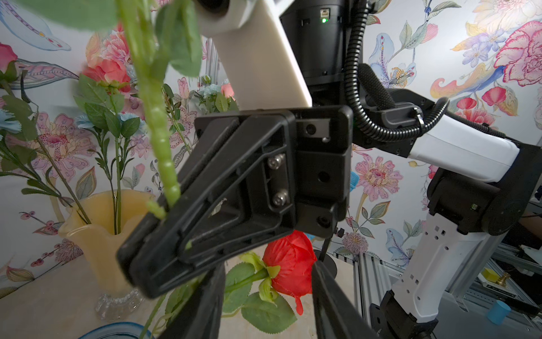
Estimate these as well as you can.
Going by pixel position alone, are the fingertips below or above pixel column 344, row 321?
Above.
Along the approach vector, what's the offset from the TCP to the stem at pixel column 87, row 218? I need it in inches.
8.4 inches.
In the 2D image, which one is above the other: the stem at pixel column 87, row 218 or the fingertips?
The stem at pixel column 87, row 218.
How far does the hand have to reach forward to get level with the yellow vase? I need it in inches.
6.2 inches.
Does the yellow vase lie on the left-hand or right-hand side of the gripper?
Left.
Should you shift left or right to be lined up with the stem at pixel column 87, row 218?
Left.
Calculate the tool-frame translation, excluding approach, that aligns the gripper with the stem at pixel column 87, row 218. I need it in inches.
Left: 13.3 inches, then down: 6.1 inches.
